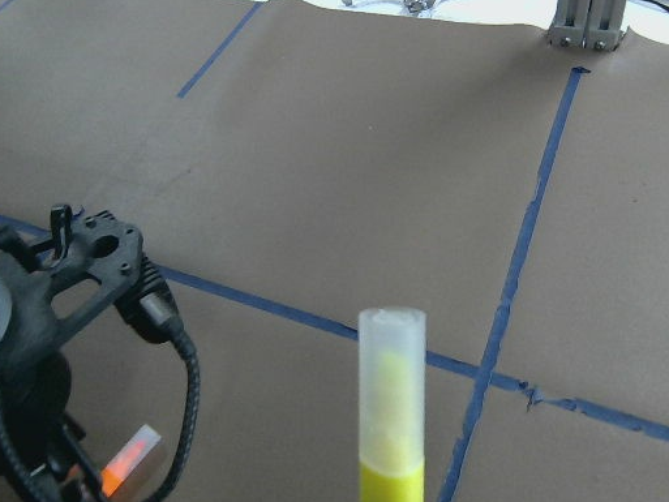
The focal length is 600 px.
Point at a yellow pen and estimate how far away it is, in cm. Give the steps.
Pixel: (393, 333)
Endpoints: (359, 423), (423, 423)
Span in the image = 423 − 359 = 64 px
Actual span ≈ 1.5 cm
Distance from the camera = focal length × actual span ÷ span in the image = 600 × 1.5 ÷ 64 = 14.1 cm
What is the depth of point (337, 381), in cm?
42.6
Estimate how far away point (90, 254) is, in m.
0.294
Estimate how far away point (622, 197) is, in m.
0.489
